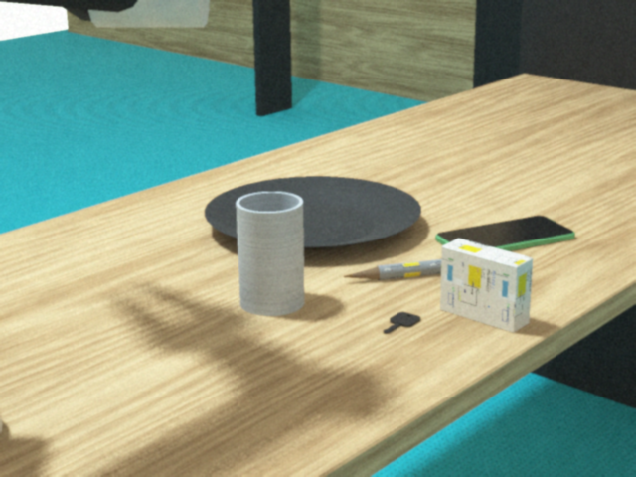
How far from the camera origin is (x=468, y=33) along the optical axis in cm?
432.4

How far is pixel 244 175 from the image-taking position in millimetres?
1557

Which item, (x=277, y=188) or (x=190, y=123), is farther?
(x=190, y=123)

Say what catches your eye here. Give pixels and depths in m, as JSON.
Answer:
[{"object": "phone", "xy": [511, 234], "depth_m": 1.303}, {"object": "marker", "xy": [399, 270], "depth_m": 1.194}]

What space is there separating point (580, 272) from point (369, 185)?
1.089 feet

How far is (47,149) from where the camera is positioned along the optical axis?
12.994 feet

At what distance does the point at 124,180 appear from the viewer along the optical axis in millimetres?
3612

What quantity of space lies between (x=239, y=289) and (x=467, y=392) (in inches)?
10.71

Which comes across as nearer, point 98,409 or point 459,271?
point 98,409

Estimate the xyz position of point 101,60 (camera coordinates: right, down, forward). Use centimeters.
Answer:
(-104.2, -86.0, 542.8)

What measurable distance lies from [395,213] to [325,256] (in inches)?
5.52

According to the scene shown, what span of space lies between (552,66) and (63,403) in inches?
55.28

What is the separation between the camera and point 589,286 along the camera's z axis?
117.6cm

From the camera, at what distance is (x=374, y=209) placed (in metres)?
1.394

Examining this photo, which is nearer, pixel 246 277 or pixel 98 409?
pixel 98 409

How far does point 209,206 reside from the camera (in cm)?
136.1

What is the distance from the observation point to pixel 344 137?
1735 mm

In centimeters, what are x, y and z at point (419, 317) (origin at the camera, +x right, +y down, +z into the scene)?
(10.0, 7.7, 110.1)
